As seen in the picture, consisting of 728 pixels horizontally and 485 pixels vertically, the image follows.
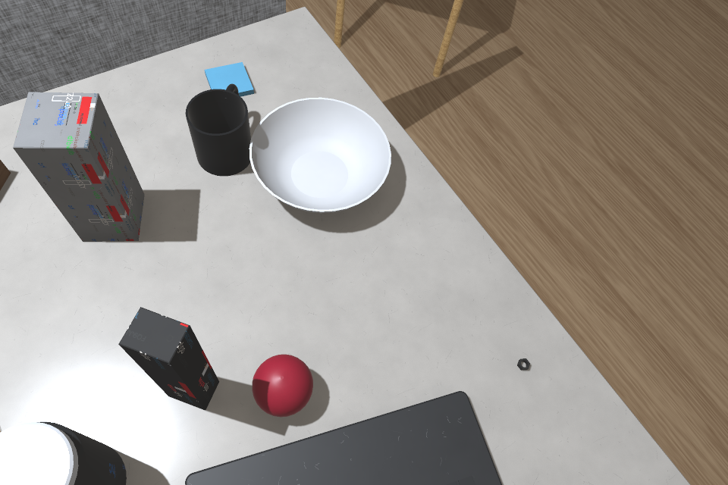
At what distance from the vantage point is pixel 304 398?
574 mm

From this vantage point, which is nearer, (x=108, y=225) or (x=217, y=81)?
(x=108, y=225)

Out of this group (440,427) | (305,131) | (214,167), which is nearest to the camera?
(440,427)

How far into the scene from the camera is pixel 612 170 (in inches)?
72.79

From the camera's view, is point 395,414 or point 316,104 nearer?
point 395,414

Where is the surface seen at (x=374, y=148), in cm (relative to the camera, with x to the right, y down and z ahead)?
(1.4, -13.3, 76.0)

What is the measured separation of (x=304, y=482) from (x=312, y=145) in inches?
17.74

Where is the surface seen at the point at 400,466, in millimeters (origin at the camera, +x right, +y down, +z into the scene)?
(39, 244, 586)

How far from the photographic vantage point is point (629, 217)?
176.3cm

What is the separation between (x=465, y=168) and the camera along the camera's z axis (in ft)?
5.848

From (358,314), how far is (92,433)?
1.054 ft

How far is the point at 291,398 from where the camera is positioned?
22.13 inches

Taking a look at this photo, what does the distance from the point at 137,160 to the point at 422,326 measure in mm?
451

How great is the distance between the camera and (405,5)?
83.86 inches

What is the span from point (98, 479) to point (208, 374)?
5.25 inches

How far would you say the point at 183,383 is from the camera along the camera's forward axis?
0.495m

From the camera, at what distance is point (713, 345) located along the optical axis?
157.7 cm
